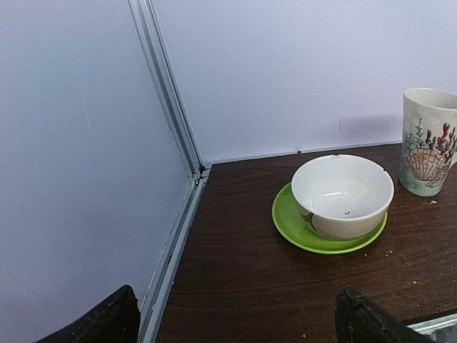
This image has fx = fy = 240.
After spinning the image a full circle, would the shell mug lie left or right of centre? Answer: right
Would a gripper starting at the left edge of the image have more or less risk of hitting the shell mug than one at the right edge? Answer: less
